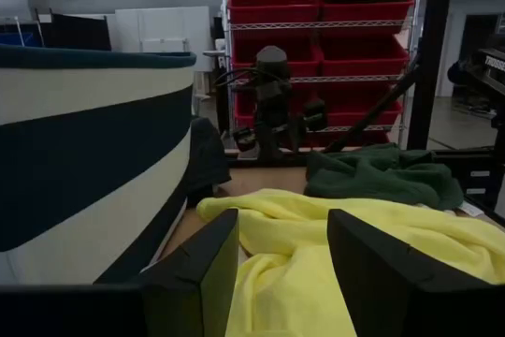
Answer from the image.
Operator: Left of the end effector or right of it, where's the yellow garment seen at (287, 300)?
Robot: Right
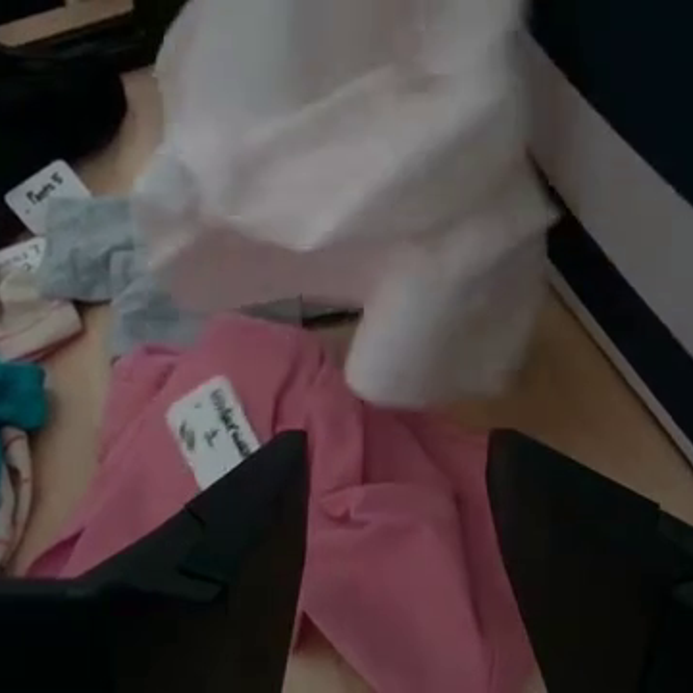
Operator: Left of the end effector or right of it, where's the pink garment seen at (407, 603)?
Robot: Right
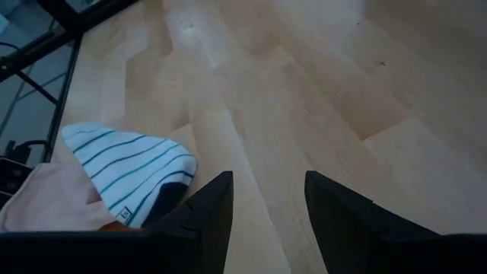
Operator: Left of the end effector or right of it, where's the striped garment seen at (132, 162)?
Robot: Left
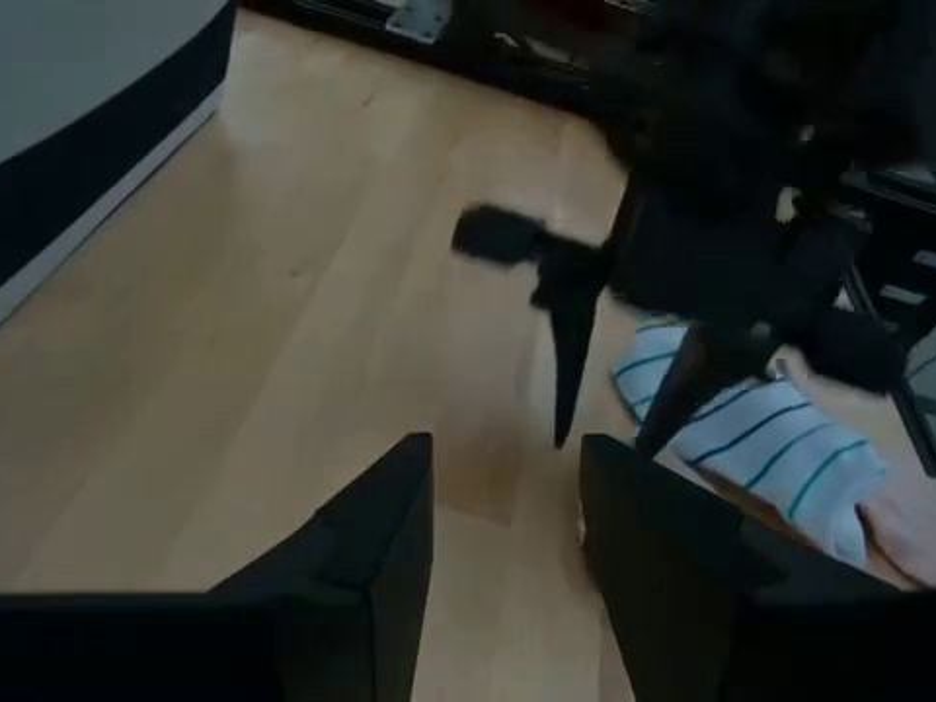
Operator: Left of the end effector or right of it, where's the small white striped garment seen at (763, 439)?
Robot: Right
